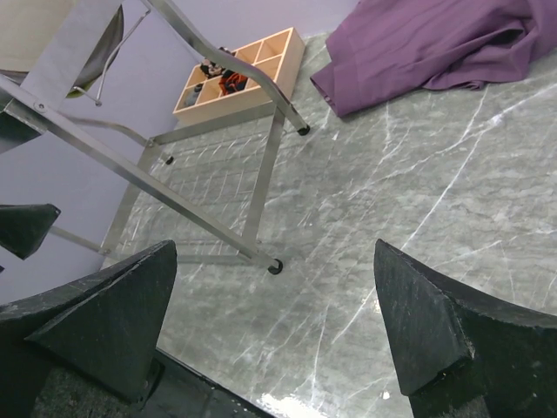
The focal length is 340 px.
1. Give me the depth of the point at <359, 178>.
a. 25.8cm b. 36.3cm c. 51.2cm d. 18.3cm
c. 51.2cm
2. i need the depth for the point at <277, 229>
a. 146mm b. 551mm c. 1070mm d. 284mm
b. 551mm
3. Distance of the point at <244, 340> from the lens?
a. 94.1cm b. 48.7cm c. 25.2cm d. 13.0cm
b. 48.7cm
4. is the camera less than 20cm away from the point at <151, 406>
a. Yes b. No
b. No
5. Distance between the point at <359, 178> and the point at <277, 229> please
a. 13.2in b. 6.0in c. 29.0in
b. 6.0in
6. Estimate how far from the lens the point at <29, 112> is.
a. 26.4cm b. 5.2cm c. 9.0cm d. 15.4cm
a. 26.4cm
